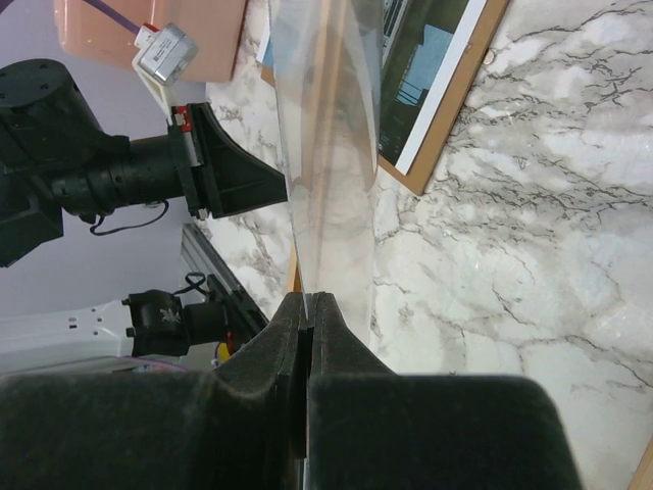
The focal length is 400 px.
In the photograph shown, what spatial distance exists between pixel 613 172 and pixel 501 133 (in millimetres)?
68

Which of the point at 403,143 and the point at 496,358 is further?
the point at 403,143

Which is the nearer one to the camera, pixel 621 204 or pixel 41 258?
pixel 621 204

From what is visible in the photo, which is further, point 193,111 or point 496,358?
point 193,111

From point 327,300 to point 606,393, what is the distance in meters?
0.167

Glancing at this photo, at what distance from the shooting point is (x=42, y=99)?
10.62 inches

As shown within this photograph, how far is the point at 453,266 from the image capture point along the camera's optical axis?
275mm

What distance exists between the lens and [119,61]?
1.668 ft

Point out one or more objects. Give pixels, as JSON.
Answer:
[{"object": "clear pane", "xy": [327, 154]}]

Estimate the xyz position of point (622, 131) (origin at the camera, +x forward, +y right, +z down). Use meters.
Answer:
(0.189, 0.140, -0.055)

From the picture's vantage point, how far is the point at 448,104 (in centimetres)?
26.8

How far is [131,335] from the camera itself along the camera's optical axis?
1.693 ft

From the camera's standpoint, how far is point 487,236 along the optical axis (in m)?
0.252

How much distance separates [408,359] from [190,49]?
302 millimetres

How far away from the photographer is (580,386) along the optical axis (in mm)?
210

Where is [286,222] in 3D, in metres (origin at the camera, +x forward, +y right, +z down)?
(0.472, -0.050, -0.030)

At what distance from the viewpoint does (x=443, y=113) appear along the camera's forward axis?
27.1 cm

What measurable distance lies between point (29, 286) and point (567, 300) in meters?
0.861
